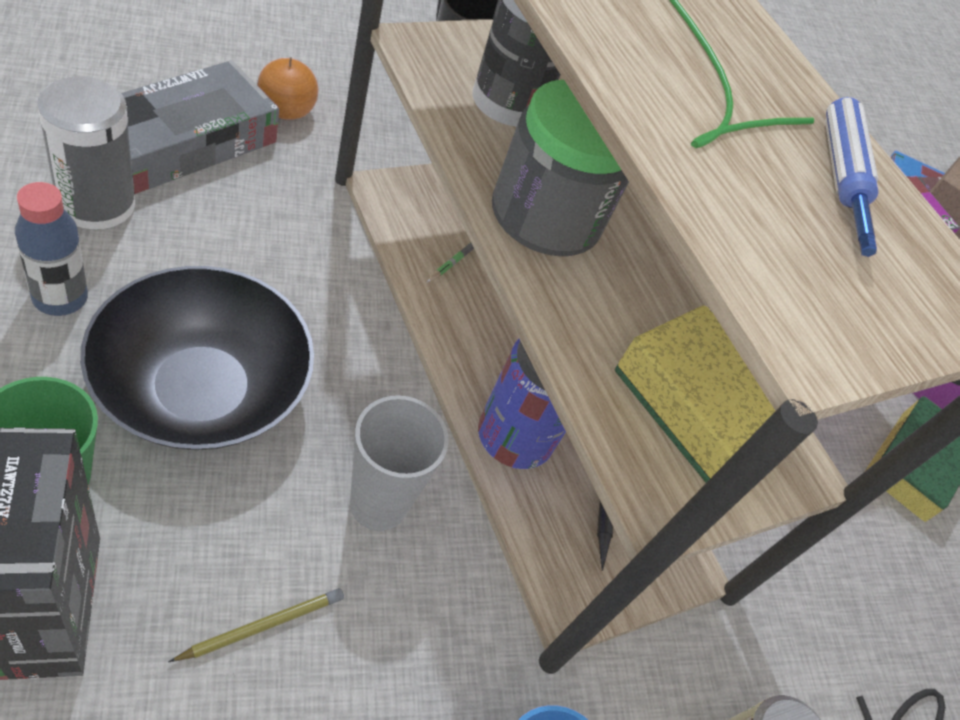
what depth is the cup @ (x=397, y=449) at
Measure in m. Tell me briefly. Maybe 0.689 m.
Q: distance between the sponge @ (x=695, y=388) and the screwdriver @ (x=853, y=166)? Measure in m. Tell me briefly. Roughly 0.164 m in a straight line.
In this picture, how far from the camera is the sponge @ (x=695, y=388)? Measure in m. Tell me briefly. I'd say 0.566 m.
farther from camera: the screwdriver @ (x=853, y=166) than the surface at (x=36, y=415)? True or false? False
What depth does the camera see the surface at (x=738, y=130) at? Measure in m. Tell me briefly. Maybe 0.500 m.
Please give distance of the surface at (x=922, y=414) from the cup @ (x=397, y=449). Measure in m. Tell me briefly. It comes to 0.532 m.
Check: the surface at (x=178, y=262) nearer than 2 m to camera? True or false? True
